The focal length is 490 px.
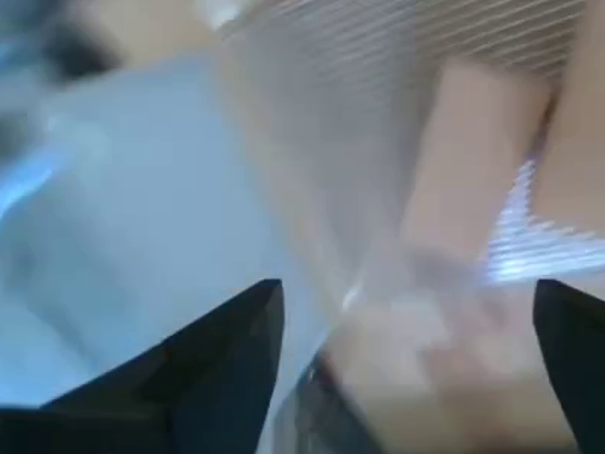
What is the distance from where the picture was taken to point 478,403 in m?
0.175

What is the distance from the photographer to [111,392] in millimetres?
63

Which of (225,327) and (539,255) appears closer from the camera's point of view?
(225,327)

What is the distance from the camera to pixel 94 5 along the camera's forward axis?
18.2 centimetres

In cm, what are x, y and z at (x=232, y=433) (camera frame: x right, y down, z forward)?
(-1.1, 3.3, 8.0)

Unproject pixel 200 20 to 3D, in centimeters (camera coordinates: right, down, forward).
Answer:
(-3.3, -6.9, 16.6)

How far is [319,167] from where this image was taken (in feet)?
0.560

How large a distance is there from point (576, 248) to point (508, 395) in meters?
0.060

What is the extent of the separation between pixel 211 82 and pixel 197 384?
0.131 metres

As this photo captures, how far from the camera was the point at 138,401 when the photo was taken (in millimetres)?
61

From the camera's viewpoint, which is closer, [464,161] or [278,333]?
[278,333]

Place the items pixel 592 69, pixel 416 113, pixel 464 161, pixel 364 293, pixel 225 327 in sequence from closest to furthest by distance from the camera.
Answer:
pixel 225 327 → pixel 592 69 → pixel 464 161 → pixel 416 113 → pixel 364 293

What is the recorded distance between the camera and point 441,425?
18.6 cm

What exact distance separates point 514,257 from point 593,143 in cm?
5.8

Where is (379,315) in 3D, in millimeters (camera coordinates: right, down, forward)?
(29, 32, 179)

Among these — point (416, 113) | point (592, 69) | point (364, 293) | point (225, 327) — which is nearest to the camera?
point (225, 327)

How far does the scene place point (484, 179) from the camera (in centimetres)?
12.3

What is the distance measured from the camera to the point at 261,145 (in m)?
0.177

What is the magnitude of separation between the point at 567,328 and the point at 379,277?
92mm

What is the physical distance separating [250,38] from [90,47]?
69 mm

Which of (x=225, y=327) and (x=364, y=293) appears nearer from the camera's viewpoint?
(x=225, y=327)

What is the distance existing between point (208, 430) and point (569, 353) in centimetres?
6.3

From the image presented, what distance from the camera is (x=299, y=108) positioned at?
165mm
